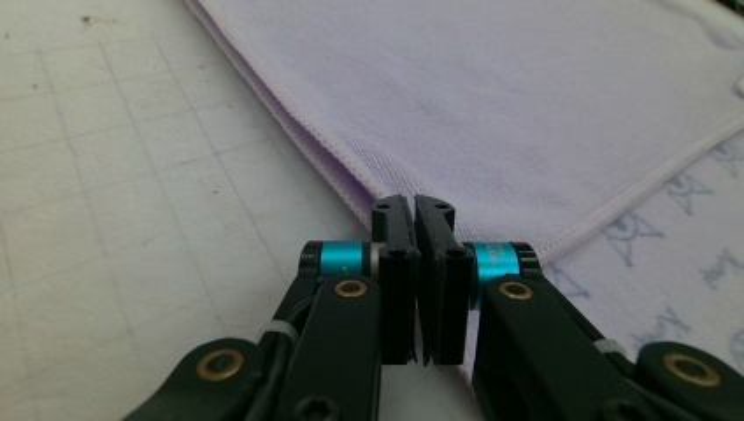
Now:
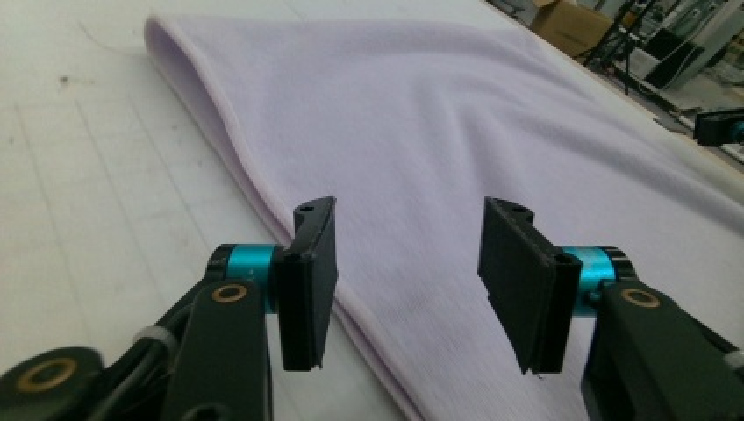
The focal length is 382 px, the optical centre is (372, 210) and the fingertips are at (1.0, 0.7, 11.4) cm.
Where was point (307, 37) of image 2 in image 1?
out of view
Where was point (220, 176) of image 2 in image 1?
[251, 118]
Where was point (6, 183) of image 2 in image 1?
[32, 131]
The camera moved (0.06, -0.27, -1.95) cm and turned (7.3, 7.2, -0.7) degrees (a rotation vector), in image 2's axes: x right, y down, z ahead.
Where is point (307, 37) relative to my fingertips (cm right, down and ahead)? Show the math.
In image 1: out of view, so can't triangulate
Estimated depth ≈ 24.3 cm
Right of the camera = (x − centre x) × depth ÷ focal length = (307 − 372) × 24.3 ÷ 382 = -4.1 cm
Down from the camera = (y − centre y) × depth ÷ focal length = (37 − 210) × 24.3 ÷ 382 = -11.0 cm
From the fingertips = (right, down, depth) − fingertips = (-4.1, -11.0, 24.3) − (1.0, 0.7, 11.4) = (-5.1, -11.7, 12.9) cm
Between the fingers? no
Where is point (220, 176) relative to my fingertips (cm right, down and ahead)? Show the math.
In image 1: (251, 118)
Lens distortion: small
Corrected for the turn = (251, 118) rotated by (-7.3, -7.2, 0.7) degrees = (200, 163)
Shift in x = 200 − 220 = -20 px
Pixels from centre = 200 − 372 = -172 px
Depth = (focal length × move right − pixels from centre × move ahead) ÷ shift = (382 × 0.06 − (-172) × (-1.95)) ÷ (-20) = (22.92 − 335.4) ÷ (-20) = -312.48 ÷ (-20) = 15.6 cm
Right of the camera = (x − centre x) × depth ÷ focal length = (220 − 372) × 15.6 ÷ 382 = -6.2 cm
Down from the camera = (y − centre y) × depth ÷ focal length = (176 − 210) × 15.6 ÷ 382 = -1.4 cm
From the fingertips = (right, down, depth) − fingertips = (-6.2, -1.4, 15.6) − (1.0, 0.7, 11.4) = (-7.2, -2.1, 4.2) cm
Between the fingers? no
